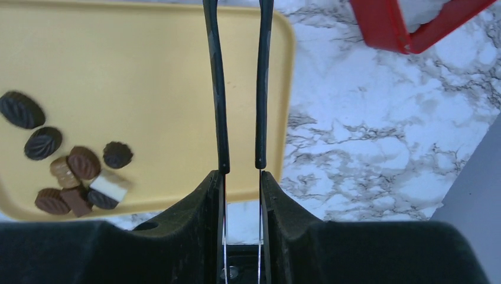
<question>To centre the tray at x=107, y=60 in the photo, should the tray at x=107, y=60 be slid right or left, as seen from the camera?</question>
<answer>right</answer>
<question>Splitting the photo into two halves along a vertical line through the gripper, is the marble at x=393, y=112 missing from the left or right part?</question>
<answer>left</answer>
